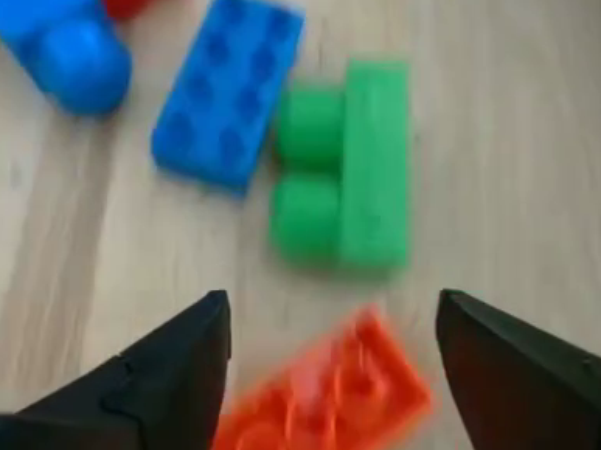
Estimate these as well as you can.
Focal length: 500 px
My fingers reach the green brick @ [347, 163] once I move 0.7 centimetres to the right, 2.2 centimetres up and 4.5 centimetres forward.
My fingers reach the orange brick @ [314, 407] once I move 0.2 centimetres to the left, 4.2 centimetres down and 1.8 centimetres forward.
